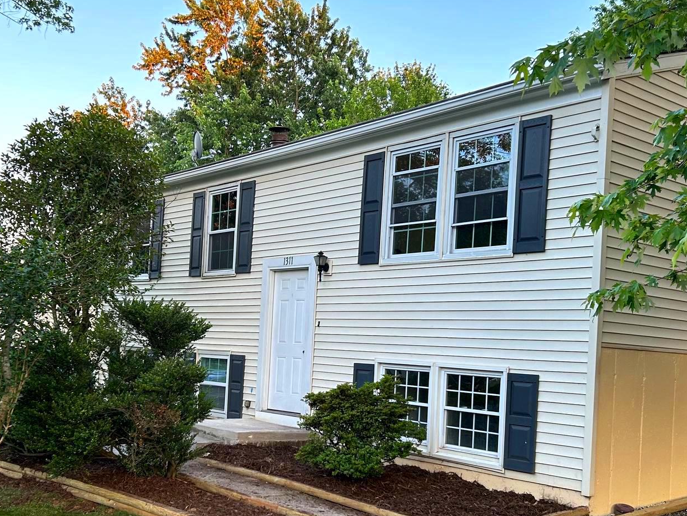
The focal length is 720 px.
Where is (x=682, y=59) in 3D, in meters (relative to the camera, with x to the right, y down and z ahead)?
(3.59, -2.08, 8.08)

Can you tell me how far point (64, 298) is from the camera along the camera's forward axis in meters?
5.85

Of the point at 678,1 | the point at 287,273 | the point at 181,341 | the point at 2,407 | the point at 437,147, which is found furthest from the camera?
the point at 287,273

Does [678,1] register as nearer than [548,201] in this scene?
Yes

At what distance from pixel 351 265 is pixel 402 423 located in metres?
2.92

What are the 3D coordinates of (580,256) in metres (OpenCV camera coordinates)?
(2.40, 0.00, 7.50)

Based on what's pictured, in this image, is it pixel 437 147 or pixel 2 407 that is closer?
pixel 2 407

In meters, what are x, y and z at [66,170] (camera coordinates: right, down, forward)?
(-3.68, -1.16, 9.53)

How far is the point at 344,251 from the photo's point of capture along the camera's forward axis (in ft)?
32.9

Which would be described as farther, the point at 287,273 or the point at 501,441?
the point at 287,273

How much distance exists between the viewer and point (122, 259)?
28.8 ft

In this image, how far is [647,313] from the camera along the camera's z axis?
7.95 meters

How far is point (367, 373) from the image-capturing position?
9402mm

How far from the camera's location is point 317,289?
33.6ft

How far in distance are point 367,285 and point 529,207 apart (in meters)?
2.52

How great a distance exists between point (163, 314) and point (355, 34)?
25.5 m

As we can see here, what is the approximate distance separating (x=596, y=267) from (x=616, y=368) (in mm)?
1068

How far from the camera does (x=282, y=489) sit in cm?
741

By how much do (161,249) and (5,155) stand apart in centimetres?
380

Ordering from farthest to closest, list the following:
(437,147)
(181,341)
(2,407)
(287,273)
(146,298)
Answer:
(146,298) > (287,273) > (437,147) > (181,341) > (2,407)

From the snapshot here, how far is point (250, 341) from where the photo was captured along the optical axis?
439 inches

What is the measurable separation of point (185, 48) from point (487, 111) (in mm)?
22867

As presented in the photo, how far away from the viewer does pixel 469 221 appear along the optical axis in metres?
8.66
